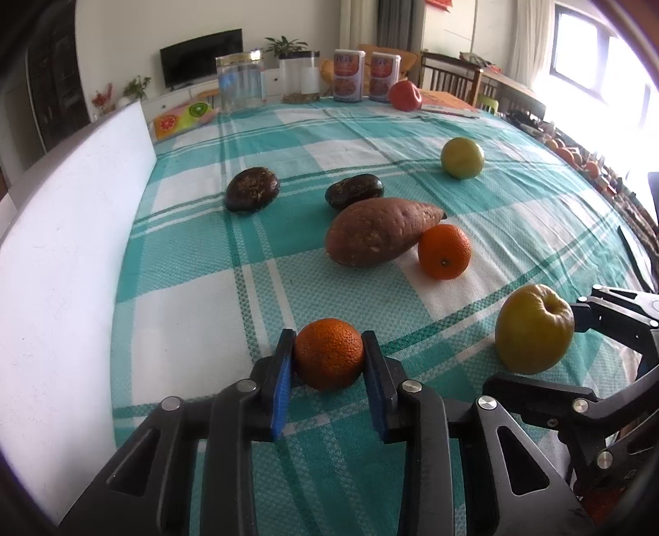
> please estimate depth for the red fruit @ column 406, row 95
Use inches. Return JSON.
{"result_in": 15.1}
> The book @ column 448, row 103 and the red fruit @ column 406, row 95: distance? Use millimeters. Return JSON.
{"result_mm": 168}
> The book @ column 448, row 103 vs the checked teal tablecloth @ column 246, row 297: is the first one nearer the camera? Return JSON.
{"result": false}
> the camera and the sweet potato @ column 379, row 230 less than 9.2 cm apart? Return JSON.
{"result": false}
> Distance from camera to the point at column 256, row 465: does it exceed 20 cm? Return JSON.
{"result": false}
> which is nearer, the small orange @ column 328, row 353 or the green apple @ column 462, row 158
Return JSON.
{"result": "small orange"}
